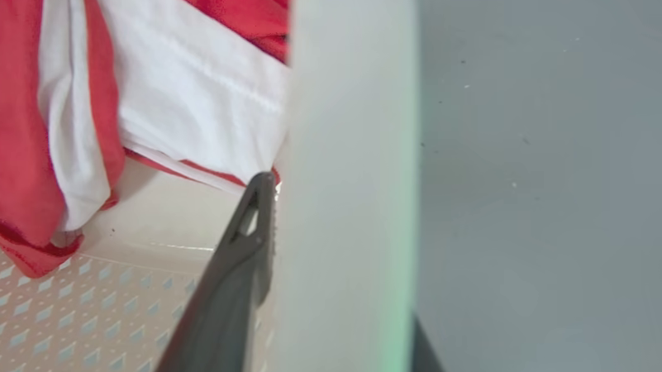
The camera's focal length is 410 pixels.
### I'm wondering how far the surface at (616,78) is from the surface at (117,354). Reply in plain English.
The estimated distance from the surface at (616,78) to the surface at (117,354) is 27.8 centimeters.

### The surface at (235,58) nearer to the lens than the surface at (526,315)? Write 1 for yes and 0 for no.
1

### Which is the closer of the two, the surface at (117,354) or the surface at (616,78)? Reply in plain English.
Out of the surface at (117,354) and the surface at (616,78), closest to the camera is the surface at (117,354).

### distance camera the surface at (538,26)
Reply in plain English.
The camera depth at the surface at (538,26) is 21.2 centimeters.

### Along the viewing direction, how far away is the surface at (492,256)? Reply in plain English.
Judging by eye, the surface at (492,256) is 25.4 centimeters from the camera.

